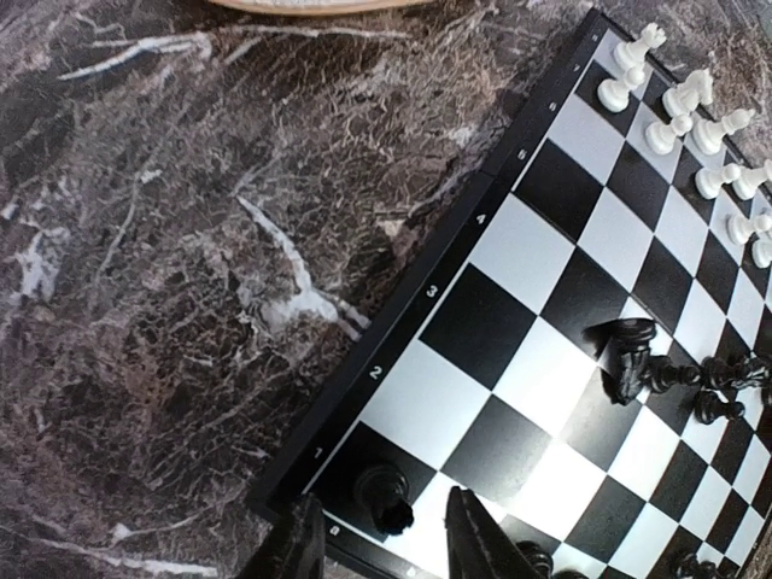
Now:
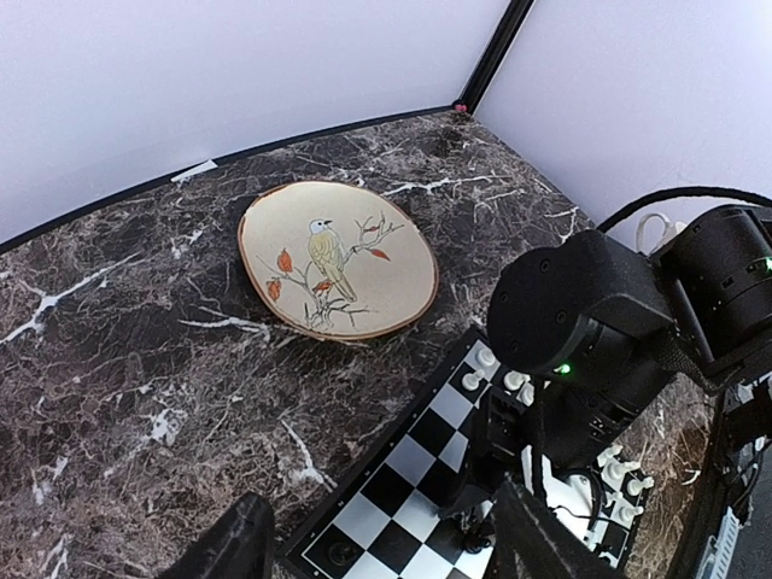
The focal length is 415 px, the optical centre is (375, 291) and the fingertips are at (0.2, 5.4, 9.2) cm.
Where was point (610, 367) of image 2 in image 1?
out of view
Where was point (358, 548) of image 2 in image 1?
[421, 470]
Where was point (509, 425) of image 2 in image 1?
out of view
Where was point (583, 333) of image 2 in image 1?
out of view
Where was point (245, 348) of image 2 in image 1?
[165, 80]
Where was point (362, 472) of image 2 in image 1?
[421, 291]
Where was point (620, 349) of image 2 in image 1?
out of view
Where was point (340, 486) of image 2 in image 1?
[376, 327]
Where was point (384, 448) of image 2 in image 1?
[465, 229]
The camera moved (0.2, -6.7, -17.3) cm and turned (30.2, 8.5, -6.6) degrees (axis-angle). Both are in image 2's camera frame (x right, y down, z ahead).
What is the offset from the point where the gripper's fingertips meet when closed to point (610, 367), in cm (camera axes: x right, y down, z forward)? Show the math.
Same point in image 1: out of view, so can't triangulate
Estimated depth ≈ 16.8 cm
Right of the camera ≈ 10.8 cm
Down from the camera ≈ 3.5 cm
From the fingertips = (right, down, depth) - fingertips = (10.8, 3.5, 16.8) - (0.2, 5.4, 9.2) = (10.6, -1.9, 7.6) cm
Between the fingers? no
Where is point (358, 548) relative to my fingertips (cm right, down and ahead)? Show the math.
Same point in image 1: (421, 470)
Lens distortion: too large to triangulate
Estimated depth ≈ 25.4 cm
Right of the camera ≈ -1.2 cm
Down from the camera ≈ 18.1 cm
From the fingertips = (right, down, depth) - fingertips = (-1.2, 18.1, 25.4) - (0.2, 5.4, 9.2) = (-1.4, 12.7, 16.2) cm
Between the fingers? no
